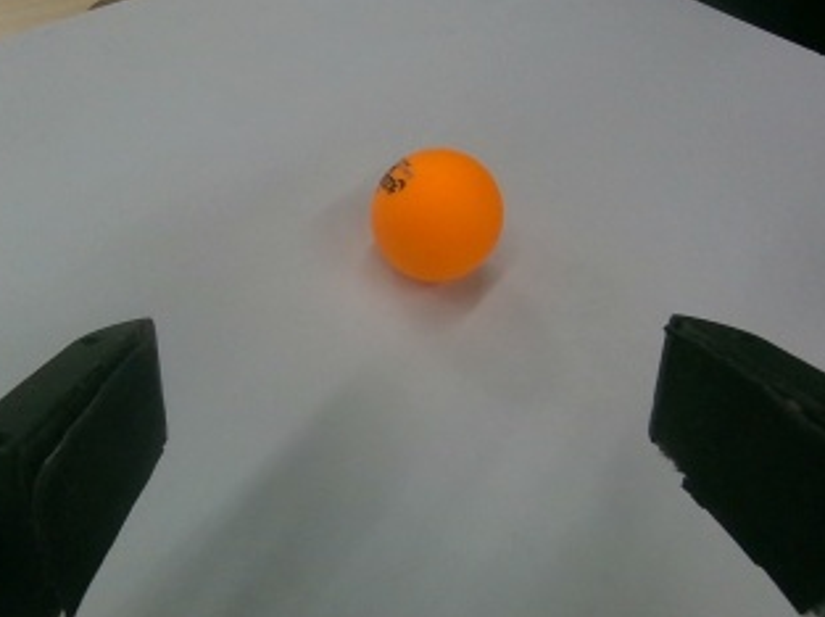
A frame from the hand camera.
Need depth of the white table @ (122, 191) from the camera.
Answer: 19.6 cm
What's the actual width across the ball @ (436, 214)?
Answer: 3.7 cm
